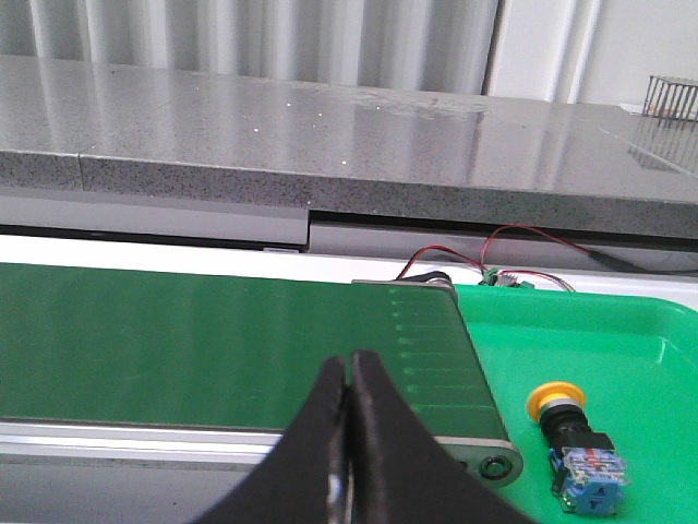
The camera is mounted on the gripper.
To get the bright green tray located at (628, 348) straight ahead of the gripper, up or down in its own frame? down
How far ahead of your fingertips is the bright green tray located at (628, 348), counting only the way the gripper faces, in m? 0.313 metres
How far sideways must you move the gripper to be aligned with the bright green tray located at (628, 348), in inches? right by 9.4 inches
